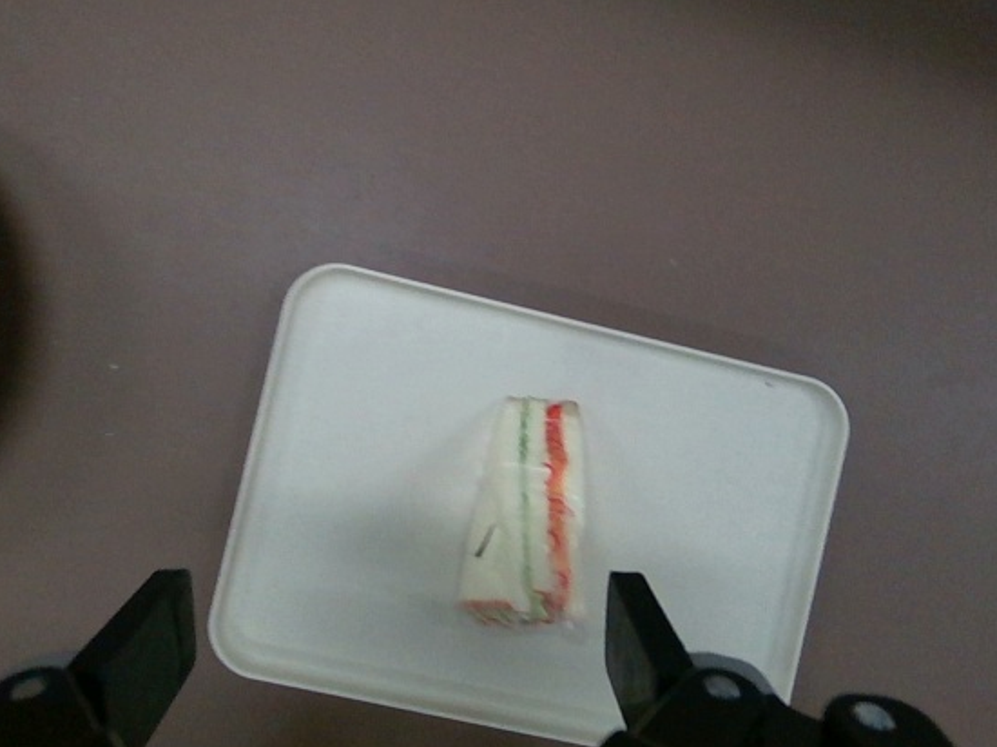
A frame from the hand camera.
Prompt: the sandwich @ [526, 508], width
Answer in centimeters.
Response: 6.9 centimeters

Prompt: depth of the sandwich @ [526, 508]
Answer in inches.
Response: 16.3 inches

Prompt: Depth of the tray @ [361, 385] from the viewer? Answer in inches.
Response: 17.7 inches

